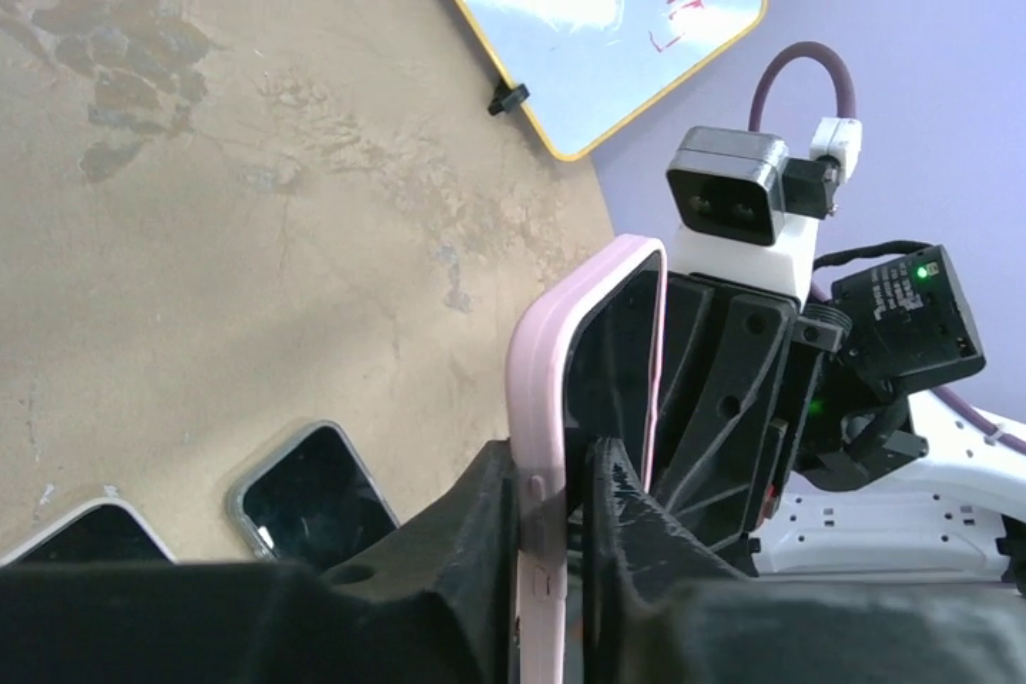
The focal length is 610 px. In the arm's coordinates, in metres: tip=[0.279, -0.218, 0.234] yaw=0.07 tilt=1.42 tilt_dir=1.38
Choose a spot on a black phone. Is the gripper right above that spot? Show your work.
Black phone: pixel (99, 535)
Spot straight below the gripper: (118, 524)
Offset right in the image ≈ -0.005 m
Offset up in the image ≈ -0.005 m
Image right, in the arm's axes = (cos(yaw), sin(yaw)) = (cos(0.07), sin(0.07)) = (0.998, 0.070)
Image up, in the arm's axes = (-sin(yaw), cos(yaw)) = (-0.070, 0.998)
Move = offset right × image right + offset up × image up = -0.005 × (0.998, 0.070) + (-0.005) × (-0.070, 0.998) = (-0.005, -0.005) m
New position = tip + move = (0.279, -0.218) + (-0.005, -0.005) = (0.274, -0.223) m
Distance to move = √((-0.005)² + (-0.005)²) = 0.007 m
Lined up (within 0.02 m)? 0.007 < 0.02, so yes
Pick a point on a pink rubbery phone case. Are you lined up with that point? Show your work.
Pink rubbery phone case: pixel (536, 364)
Spot straight below the gripper: (118, 524)
Offset right in the image ≈ -0.032 m (as if seen from straight overhead; perspective puts the point's pixel right of the landing spot)
Offset up in the image ≈ 0.007 m
Image right, in the arm's axes = (cos(yaw), sin(yaw)) = (cos(0.07), sin(0.07)) = (0.998, 0.070)
Image up, in the arm's axes = (-sin(yaw), cos(yaw)) = (-0.070, 0.998)
Move = offset right × image right + offset up × image up = -0.032 × (0.998, 0.070) + 0.007 × (-0.070, 0.998) = (-0.032, 0.005) m
New position = tip + move = (0.279, -0.218) + (-0.032, 0.005) = (0.247, -0.213) m
Distance to move = √((-0.032)² + 0.005²) = 0.032 m
Lined up (within 0.02 m)? 0.032 ≥ 0.02, so no
